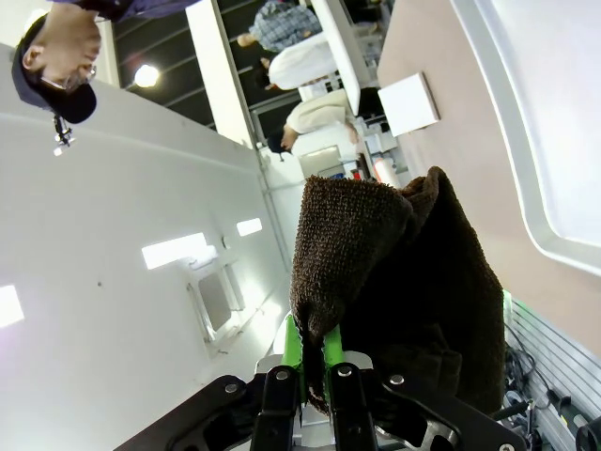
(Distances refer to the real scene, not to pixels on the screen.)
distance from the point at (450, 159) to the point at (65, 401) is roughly 191 cm
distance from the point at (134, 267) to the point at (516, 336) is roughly 233 cm
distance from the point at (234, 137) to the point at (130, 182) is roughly 430 cm
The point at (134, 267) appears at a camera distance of 227 cm.
